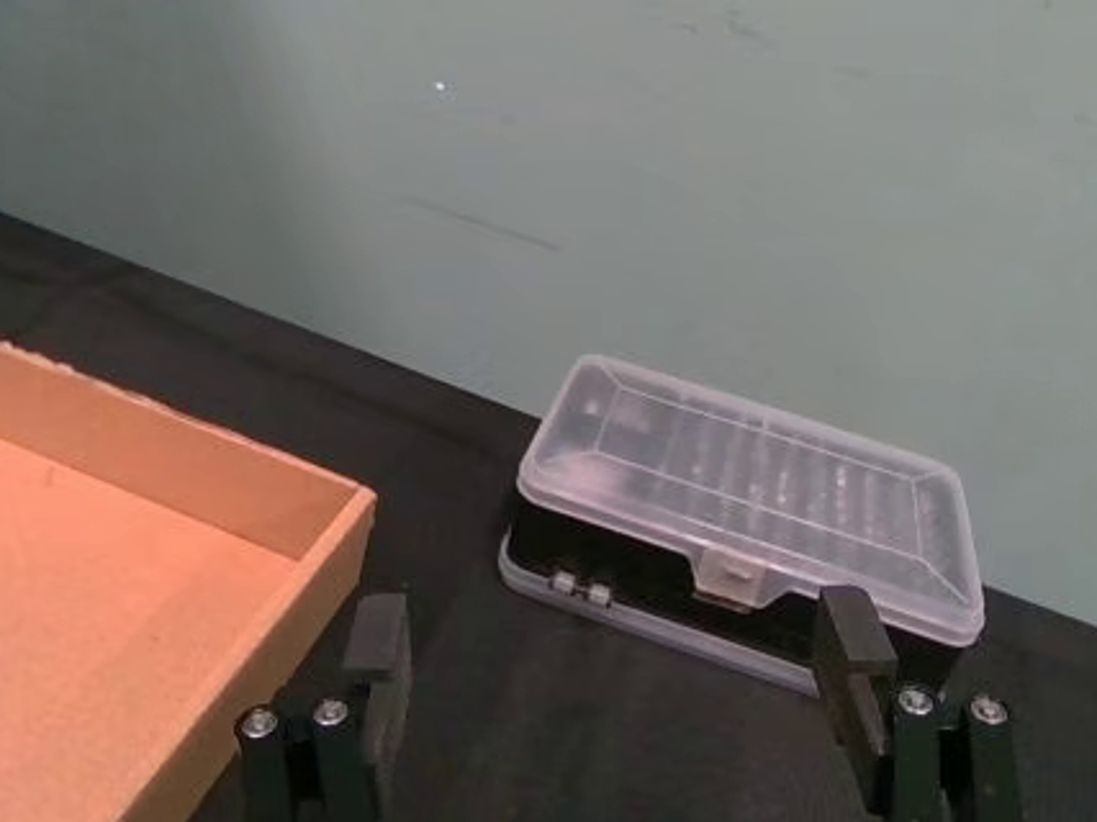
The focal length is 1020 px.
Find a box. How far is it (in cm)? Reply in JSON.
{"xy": [689, 512], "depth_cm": 34.2}
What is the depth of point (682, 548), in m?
0.329
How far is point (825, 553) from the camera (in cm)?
33.5
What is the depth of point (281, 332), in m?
0.460
